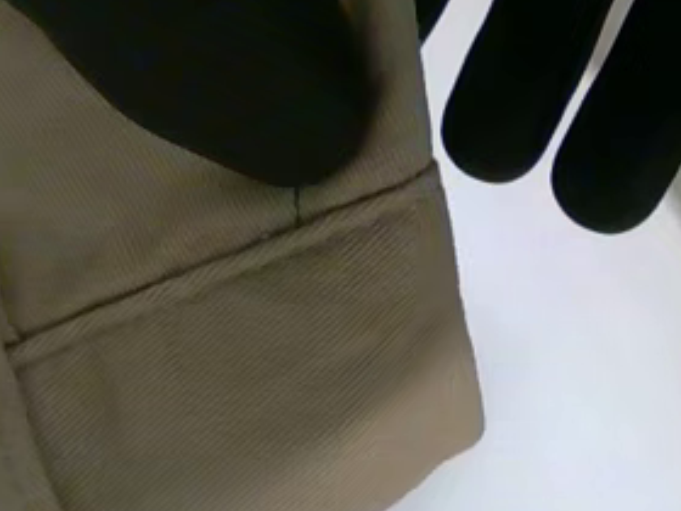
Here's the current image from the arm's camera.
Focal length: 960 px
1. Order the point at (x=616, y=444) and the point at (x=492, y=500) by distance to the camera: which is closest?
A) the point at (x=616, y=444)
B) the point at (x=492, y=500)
B
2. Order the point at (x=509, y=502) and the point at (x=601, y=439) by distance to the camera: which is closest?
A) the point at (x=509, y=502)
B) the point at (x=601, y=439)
A
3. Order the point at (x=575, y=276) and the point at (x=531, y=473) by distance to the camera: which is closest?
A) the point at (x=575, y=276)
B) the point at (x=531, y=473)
B
